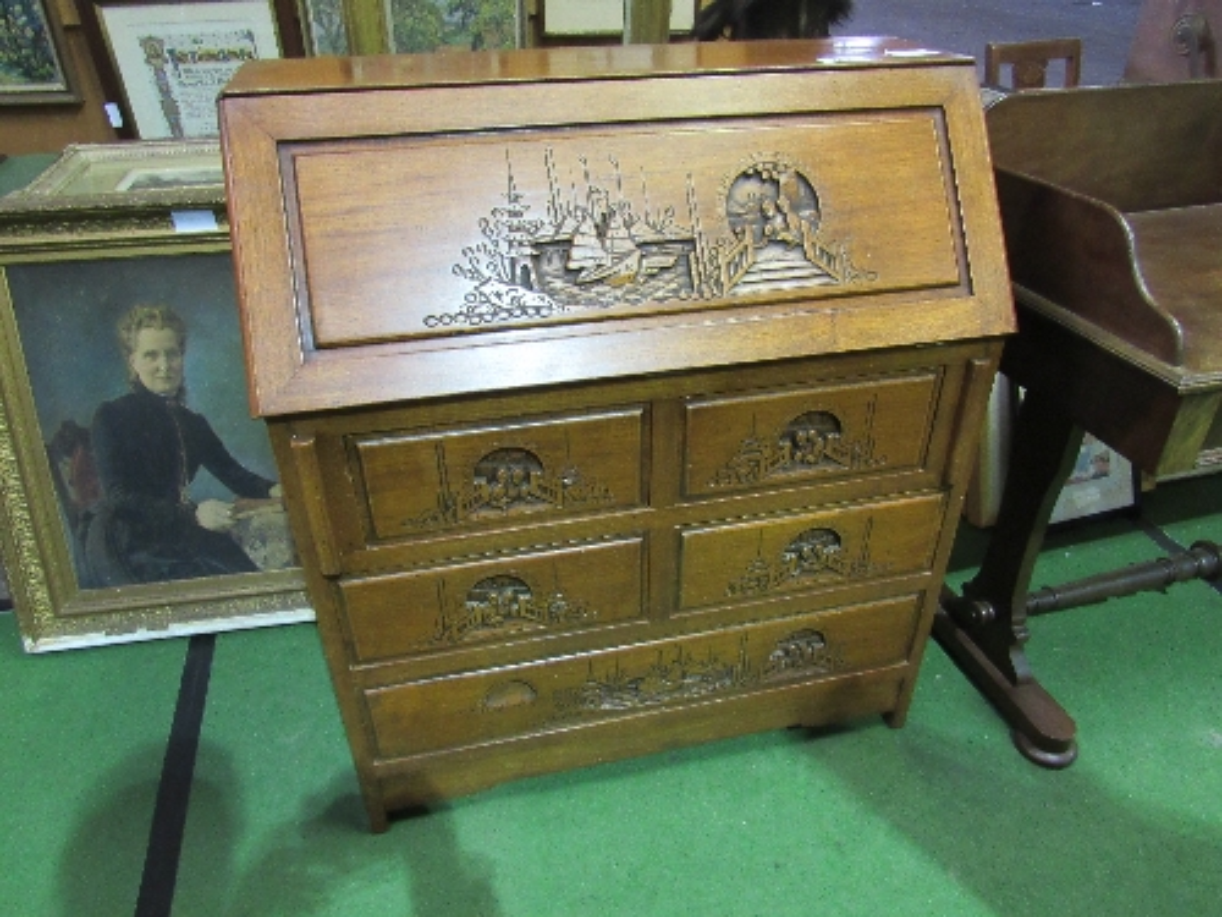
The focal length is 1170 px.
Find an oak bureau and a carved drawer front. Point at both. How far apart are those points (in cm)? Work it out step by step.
Oak bureau: pixel (617, 385), depth ~ 125.0 cm
Carved drawer front: pixel (636, 676), depth ~ 151.5 cm
Difference in the image plane ~ 36.0 cm
Depth difference = 151.5 - 125.0 = 26.5 cm
Straight-line distance = sqrt(difference in the image plane**2 + depth difference**2) = sqrt(36.0**2 + 26.5**2) = 44.7 cm
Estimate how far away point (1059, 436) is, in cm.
156.3
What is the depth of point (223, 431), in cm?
180.5
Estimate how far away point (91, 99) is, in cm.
202.3
